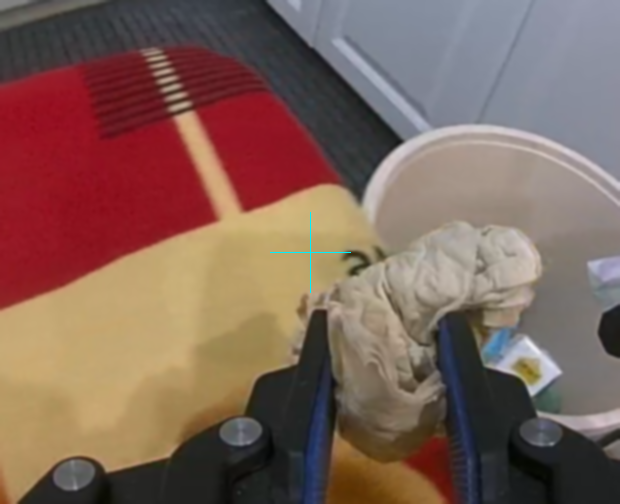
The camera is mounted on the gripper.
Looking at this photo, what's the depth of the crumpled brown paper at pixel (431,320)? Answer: 4.7 inches
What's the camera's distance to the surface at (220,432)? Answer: 3.3 inches
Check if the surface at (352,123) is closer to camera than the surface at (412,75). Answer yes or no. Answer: no
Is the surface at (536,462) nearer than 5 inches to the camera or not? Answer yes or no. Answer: yes
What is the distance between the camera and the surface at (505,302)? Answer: 4.8 inches
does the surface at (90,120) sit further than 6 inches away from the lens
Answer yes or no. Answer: yes
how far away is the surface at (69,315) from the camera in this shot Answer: 8.5 inches
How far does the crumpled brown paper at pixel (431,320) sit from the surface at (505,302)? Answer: 0.8 inches
